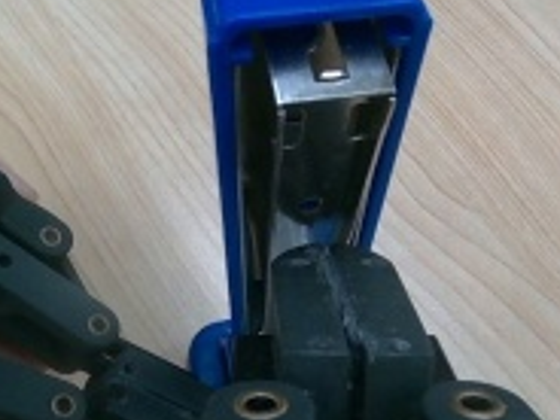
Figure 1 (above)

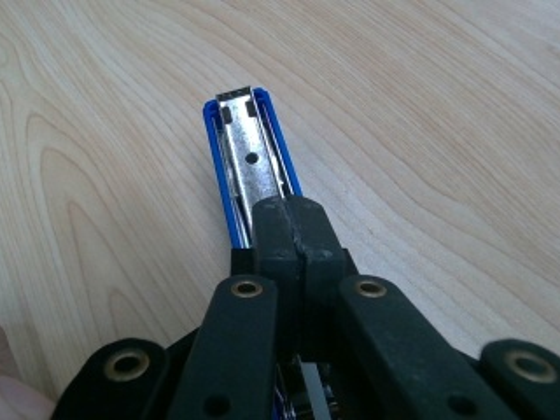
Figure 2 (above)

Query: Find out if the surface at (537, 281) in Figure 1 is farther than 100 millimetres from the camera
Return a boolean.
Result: True
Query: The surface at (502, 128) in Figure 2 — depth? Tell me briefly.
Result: About 168 millimetres from the camera.
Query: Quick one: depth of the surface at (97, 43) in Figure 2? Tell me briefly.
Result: About 218 millimetres from the camera.
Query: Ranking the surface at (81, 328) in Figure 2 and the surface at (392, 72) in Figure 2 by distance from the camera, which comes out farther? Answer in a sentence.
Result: The surface at (392, 72) in Figure 2, it's more distant.
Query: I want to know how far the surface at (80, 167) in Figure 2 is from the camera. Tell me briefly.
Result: Maybe 175 millimetres.
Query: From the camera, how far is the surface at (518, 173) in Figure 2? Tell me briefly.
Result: Roughly 157 millimetres.
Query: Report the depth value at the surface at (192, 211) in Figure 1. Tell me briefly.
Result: 223 millimetres, roughly.
